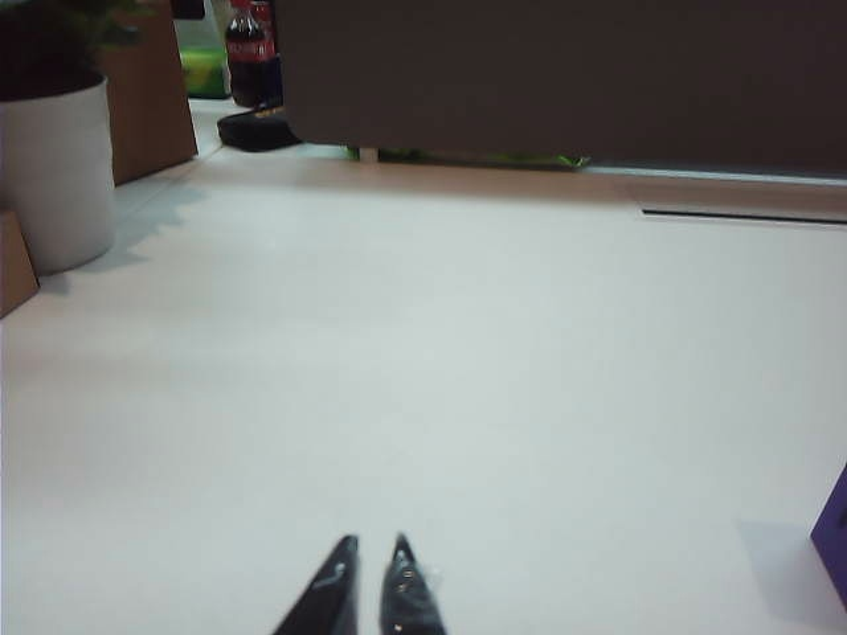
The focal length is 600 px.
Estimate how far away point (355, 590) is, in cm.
24.9
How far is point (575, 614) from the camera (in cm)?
24.8
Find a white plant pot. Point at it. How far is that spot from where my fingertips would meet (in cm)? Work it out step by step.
Where the fingertips would meet: pixel (376, 559), depth ≈ 9.5 cm
White plant pot: pixel (57, 184), depth ≈ 44.8 cm
Forward = object depth − fingertip depth = 44.8 − 9.5 = 35.3 cm
Right of the fingertips ≈ -27.0 cm
Down from the fingertips ≈ -13.8 cm
Total distance = √(forward² + right² + down²) = √(35.3² + (-27.0)² + (-13.8)²) = 46.5 cm
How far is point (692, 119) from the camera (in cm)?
70.2
